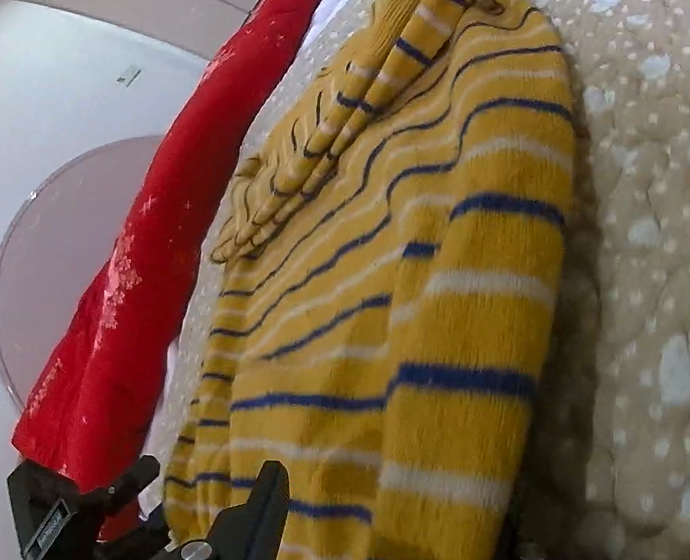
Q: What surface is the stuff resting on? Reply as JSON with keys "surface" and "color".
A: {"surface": "quilted bedspread", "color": "beige"}
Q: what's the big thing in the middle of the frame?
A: yellow striped knit sweater
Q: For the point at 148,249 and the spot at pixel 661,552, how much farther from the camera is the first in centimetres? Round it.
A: about 62 centimetres
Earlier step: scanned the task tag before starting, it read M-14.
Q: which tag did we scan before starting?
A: The scanned tag was M-14.
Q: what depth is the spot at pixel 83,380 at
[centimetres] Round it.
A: about 65 centimetres
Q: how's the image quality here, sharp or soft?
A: a bit soft and grainy
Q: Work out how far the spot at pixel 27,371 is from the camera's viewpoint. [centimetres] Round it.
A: about 113 centimetres
